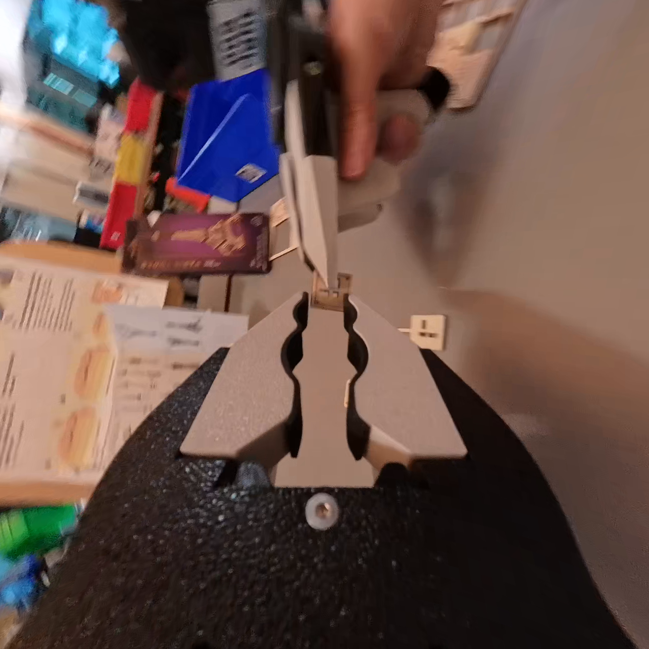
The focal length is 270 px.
The real-world distance between point column 365, row 401 and point column 123, row 282 is approximately 17.3 inches.
Measured point to point, point column 410, row 193 and point column 354, row 74 are 4.7 inches apart.
Depth-wise, point column 123, row 282 exceeds point column 365, row 401 by 12.3 inches.
The camera depth at point column 379, row 23 is 5.1 inches.
As the crow flies, point column 379, row 23 to point column 637, row 449 is 9.1 inches.
Along the camera's viewing axis, point column 617, row 570 is 4.7 inches out.
